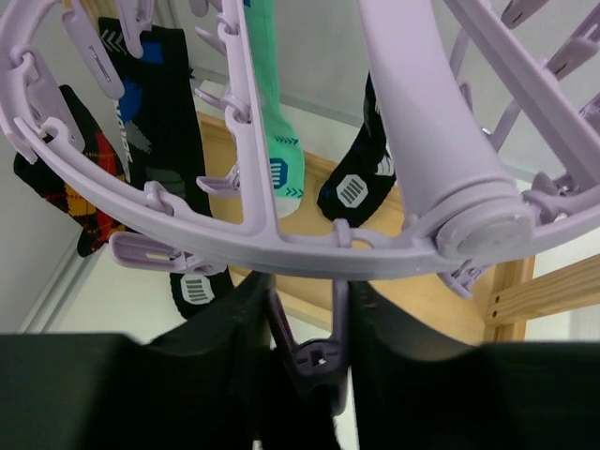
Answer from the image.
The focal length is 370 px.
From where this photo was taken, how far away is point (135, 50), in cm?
26.9 cm
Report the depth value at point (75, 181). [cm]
11.8 cm
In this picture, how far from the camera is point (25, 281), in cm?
50.2 cm
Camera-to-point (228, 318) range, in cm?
9.0 cm
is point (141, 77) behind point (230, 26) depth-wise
yep
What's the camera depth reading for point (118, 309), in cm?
50.6 cm
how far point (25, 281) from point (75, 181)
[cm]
50.3 cm
